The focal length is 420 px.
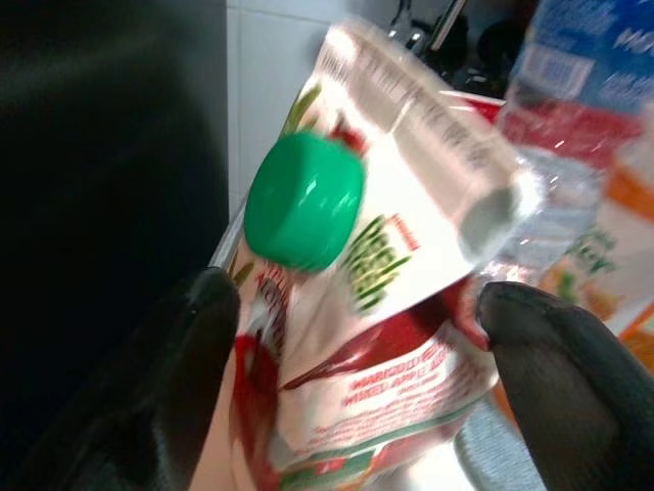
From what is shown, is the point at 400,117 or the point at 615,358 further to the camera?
the point at 400,117

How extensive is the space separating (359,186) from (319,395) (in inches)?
1.82

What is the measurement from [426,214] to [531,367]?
3.5 cm

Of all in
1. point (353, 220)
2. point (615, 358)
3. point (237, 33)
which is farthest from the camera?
point (237, 33)

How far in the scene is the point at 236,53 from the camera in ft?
1.75

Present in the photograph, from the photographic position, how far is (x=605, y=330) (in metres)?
0.07

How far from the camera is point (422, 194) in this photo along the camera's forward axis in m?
0.09

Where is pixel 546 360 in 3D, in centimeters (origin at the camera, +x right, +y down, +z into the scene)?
(3.9, 2.0, 7.4)

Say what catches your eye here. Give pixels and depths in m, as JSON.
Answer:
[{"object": "green cap", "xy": [305, 201], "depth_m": 0.088}]

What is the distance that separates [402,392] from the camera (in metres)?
0.10

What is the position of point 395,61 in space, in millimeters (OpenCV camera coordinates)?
(15, -43, 97)

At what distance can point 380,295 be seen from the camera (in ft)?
0.27

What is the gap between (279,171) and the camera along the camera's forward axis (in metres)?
0.09

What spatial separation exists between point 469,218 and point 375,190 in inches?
0.84

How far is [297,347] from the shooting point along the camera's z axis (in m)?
0.10

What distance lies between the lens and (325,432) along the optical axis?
95mm

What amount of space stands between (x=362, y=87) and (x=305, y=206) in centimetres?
3.7

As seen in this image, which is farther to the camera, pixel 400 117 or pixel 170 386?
pixel 400 117
